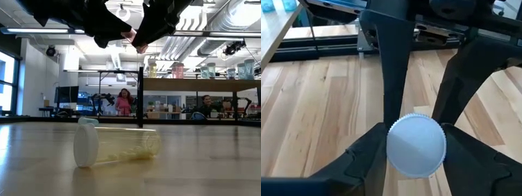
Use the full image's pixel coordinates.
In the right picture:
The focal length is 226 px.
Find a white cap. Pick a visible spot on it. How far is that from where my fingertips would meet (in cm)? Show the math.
Where the fingertips would meet: at (417, 134), depth ≈ 11.0 cm
White cap: at (417, 145), depth ≈ 9.5 cm
Forward = object depth − fingertip depth = 9.5 − 11.0 = -1.5 cm
Right of the fingertips ≈ -0.2 cm
Down from the fingertips ≈ 0.2 cm
Distance = √(forward² + right² + down²) = √((-1.5)² + (-0.2)² + 0.2²) = 1.5 cm
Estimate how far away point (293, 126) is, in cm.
38.8
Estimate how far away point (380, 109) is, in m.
0.417
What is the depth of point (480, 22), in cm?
13.3
